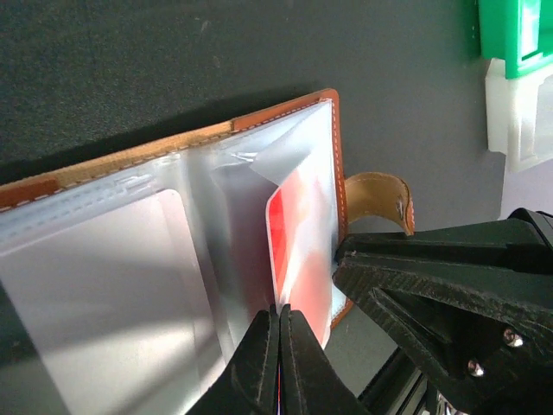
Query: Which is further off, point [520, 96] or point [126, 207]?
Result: point [520, 96]
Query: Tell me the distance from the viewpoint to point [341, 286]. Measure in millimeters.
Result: 138
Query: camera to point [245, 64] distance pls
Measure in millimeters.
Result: 104
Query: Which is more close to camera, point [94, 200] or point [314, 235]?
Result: point [94, 200]
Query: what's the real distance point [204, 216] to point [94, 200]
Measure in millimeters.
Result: 28
